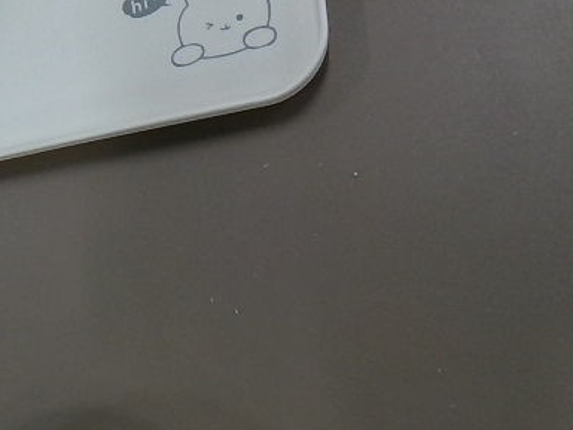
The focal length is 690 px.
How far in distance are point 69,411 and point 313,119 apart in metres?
0.196

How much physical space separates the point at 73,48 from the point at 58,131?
0.050 m

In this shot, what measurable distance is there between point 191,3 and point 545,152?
0.661ft

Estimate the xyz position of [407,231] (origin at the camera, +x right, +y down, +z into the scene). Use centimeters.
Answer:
(5.6, 0.8, 32.1)

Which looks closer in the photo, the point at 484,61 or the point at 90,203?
the point at 484,61

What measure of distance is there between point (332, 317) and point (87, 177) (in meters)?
0.159

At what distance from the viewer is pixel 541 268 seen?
301mm

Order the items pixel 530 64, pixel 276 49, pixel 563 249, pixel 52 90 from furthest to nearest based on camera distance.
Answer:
pixel 52 90
pixel 276 49
pixel 530 64
pixel 563 249

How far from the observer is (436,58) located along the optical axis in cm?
33.6

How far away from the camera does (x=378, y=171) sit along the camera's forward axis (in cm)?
33.1

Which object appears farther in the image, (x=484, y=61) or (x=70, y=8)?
(x=70, y=8)

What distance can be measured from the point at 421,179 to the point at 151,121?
5.64 inches

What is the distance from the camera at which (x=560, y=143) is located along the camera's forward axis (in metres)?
0.310

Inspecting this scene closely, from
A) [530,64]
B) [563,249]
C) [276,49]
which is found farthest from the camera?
[276,49]

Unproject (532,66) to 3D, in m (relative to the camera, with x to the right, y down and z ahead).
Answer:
(0.112, -0.068, 0.321)

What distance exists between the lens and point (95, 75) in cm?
39.0

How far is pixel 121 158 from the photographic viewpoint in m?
0.375

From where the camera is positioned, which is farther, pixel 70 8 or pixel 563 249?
pixel 70 8

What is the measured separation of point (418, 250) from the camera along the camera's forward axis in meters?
0.317

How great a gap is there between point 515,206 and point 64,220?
0.769ft

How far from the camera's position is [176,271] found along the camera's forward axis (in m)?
0.351

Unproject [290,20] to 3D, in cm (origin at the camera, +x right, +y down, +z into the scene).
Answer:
(0.2, -10.0, 36.1)

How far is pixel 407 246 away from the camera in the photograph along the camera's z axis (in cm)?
31.9
